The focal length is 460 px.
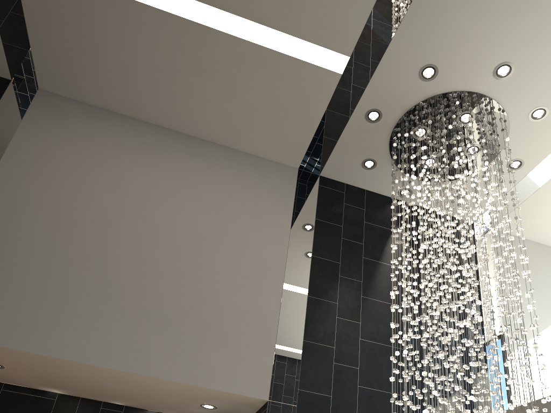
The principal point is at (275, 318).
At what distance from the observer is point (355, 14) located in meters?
4.28

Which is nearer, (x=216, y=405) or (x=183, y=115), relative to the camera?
(x=216, y=405)

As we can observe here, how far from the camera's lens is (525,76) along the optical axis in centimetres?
460

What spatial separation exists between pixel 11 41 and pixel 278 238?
11.6 feet

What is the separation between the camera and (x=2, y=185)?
15.7 ft

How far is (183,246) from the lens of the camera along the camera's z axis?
5.08 m

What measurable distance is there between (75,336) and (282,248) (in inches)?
96.7

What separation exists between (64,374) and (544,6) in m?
5.57

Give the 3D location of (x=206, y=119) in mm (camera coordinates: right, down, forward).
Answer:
(-816, -2367, 5521)

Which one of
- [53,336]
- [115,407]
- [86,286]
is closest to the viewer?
[53,336]

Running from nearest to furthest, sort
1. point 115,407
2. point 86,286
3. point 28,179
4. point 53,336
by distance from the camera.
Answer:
point 53,336 < point 86,286 < point 28,179 < point 115,407

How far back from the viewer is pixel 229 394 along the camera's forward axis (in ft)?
15.1

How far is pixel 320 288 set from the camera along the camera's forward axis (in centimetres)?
536

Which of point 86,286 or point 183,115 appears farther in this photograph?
point 183,115

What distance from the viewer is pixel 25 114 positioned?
17.1ft

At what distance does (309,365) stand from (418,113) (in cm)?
302

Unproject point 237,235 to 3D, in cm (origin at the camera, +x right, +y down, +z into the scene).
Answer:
(-44, -95, 534)

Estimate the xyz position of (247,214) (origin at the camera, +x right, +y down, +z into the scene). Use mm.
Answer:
(-335, -1230, 5506)

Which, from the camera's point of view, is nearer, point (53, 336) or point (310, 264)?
point (53, 336)

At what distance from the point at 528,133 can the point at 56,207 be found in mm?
5200

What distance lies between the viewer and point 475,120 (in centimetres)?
510

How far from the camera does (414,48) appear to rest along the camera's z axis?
4.49 m

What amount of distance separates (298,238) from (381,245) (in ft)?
3.67
